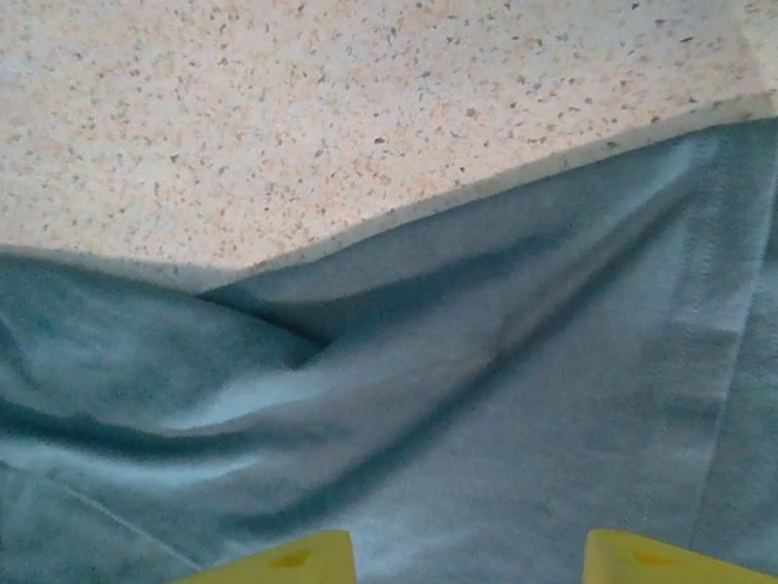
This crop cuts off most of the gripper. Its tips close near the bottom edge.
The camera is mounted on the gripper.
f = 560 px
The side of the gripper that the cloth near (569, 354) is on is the right.
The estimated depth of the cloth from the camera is 20.3 centimeters.
